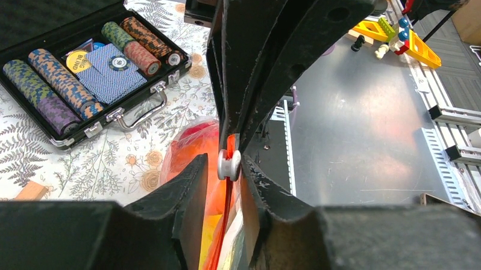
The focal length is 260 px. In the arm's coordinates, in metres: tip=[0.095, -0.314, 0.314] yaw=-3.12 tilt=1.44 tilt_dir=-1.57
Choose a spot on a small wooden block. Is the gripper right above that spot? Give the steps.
Small wooden block: at (34, 190)
Where the gripper would land: (191, 242)
Error right in the picture ~ -0.241 m
Error up in the picture ~ 0.062 m
Picture right, in the arm's axes = (cos(yaw), sin(yaw)) = (cos(-3.12), sin(-3.12)) = (-1.000, -0.022)
Picture up, in the arm's axes = (-sin(yaw), cos(yaw)) = (0.022, -1.000)
Move = error right * picture right + error up * picture up = -0.241 * (-1.000, -0.022) + 0.062 * (0.022, -1.000) = (0.242, -0.057) m
New position = tip + move = (0.095, -0.314) + (0.242, -0.057) = (0.337, -0.371) m
Length of the move = sqrt(0.242**2 + (-0.057)**2) = 0.249 m
Lined up (within 0.02 m)? 0.249 >= 0.02, so no
